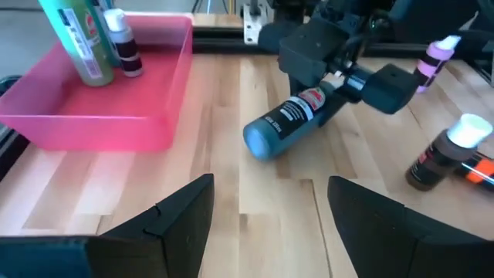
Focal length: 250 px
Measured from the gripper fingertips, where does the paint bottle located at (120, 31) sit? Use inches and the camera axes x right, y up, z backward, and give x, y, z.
(-7.8, 7.1, -10.0)
